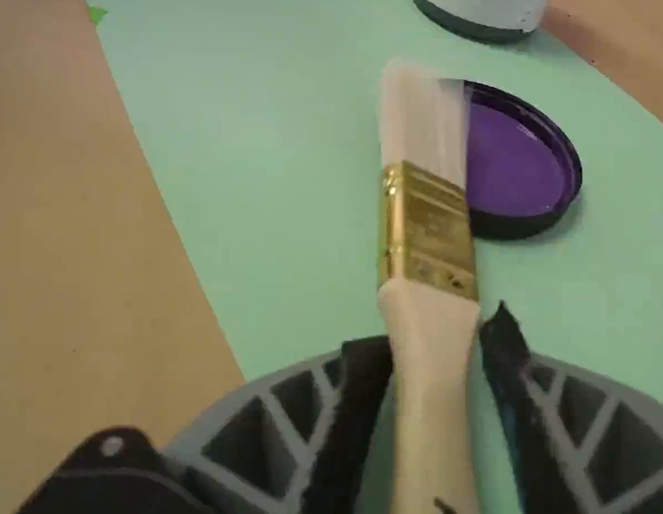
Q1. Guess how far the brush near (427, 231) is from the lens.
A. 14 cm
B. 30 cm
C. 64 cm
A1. A

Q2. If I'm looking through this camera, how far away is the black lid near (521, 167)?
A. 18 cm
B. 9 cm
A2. A

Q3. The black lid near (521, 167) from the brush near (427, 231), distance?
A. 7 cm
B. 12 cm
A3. A

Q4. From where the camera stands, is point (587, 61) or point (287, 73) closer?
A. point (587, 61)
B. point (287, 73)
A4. B

